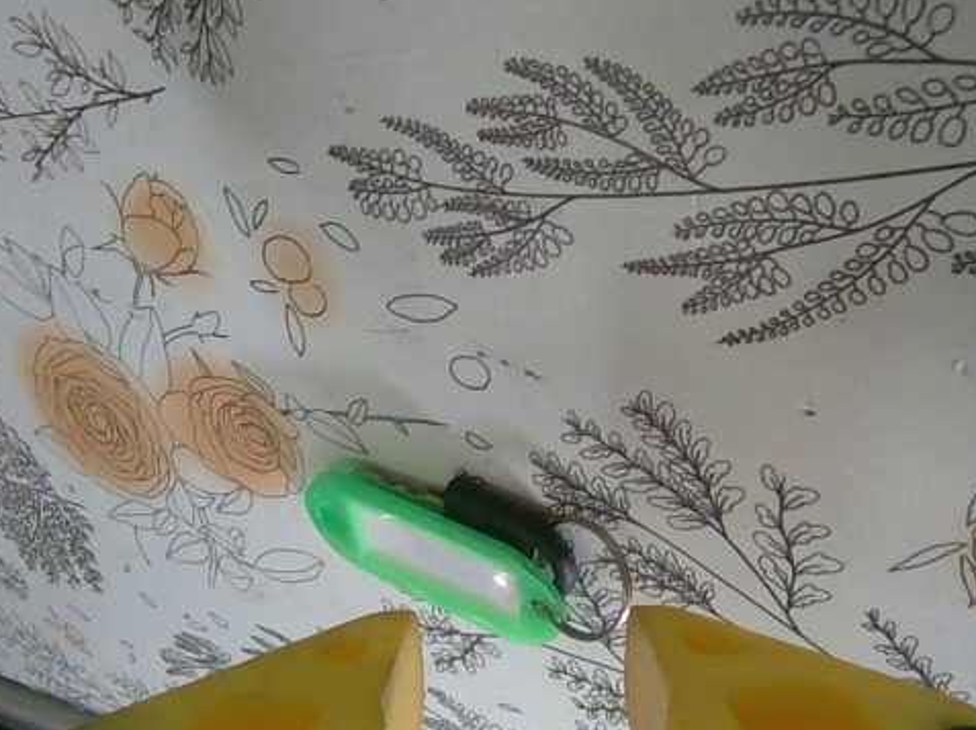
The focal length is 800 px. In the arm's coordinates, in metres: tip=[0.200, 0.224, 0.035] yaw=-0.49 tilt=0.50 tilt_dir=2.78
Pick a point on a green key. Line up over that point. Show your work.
Green key: at (438, 555)
Going straight down, the gripper lands at: (607, 517)
Error right in the image ≈ -0.025 m
Error up in the image ≈ -0.012 m
Image right, in the arm's axes = (cos(yaw), sin(yaw)) = (cos(-0.49), sin(-0.49)) = (0.882, -0.471)
Image up, in the arm's axes = (-sin(yaw), cos(yaw)) = (0.471, 0.882)
Move = error right × image right + error up × image up = -0.025 × (0.882, -0.471) + (-0.012) × (0.471, 0.882) = (-0.028, 0.001) m
Goal = tip + move = (0.200, 0.224) + (-0.028, 0.001) = (0.172, 0.225) m
Distance to move = √((-0.028)² + 0.001²) = 0.028 m
Lined up before the move (within 0.02 m)? 0.028 ≥ 0.02, so no
